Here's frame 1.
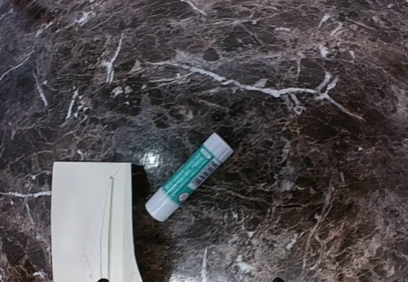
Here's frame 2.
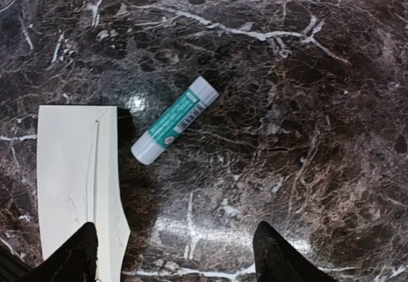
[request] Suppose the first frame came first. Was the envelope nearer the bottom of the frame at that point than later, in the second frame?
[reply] yes
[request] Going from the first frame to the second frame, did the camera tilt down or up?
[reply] down
